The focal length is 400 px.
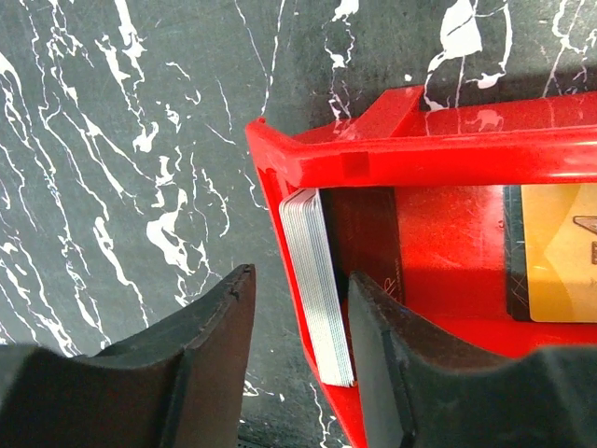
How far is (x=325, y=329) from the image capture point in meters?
0.141

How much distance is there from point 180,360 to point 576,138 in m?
0.083

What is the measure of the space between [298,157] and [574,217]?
0.119m

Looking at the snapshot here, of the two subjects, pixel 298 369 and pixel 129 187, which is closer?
pixel 129 187

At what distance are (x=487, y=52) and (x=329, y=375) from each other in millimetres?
129

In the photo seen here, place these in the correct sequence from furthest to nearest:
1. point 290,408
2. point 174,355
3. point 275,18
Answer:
point 290,408 > point 275,18 > point 174,355

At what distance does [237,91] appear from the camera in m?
0.181

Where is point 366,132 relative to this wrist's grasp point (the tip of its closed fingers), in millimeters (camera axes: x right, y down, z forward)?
(19, -45, -35)

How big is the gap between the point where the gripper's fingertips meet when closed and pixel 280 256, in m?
0.070

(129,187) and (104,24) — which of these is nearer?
(104,24)

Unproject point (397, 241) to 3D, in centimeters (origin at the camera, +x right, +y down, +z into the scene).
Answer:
(4.5, 0.8, 18.0)

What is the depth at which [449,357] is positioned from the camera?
0.228 ft

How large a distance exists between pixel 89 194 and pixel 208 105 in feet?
0.371

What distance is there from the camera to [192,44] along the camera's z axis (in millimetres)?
179

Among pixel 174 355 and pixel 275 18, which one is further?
pixel 275 18

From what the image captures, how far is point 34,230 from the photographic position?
0.290 metres

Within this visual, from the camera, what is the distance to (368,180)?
0.301 feet

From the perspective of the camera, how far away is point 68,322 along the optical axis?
13.22 inches

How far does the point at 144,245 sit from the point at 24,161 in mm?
95

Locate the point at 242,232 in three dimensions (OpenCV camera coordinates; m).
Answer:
(-0.030, 0.005, 0.220)

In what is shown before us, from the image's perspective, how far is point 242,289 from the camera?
0.389 ft

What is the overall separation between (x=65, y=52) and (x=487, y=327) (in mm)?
245

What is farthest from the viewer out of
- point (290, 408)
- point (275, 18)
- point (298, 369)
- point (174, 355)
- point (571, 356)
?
point (290, 408)

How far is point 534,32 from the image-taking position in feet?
0.434

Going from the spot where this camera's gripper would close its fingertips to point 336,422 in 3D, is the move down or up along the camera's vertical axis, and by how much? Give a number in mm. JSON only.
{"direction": "down", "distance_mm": 115}

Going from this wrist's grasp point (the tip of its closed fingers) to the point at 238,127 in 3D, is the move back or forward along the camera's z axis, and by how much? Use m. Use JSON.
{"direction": "forward", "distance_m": 0.041}

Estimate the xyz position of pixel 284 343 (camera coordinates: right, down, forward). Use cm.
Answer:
(-0.9, 7.5, 25.0)
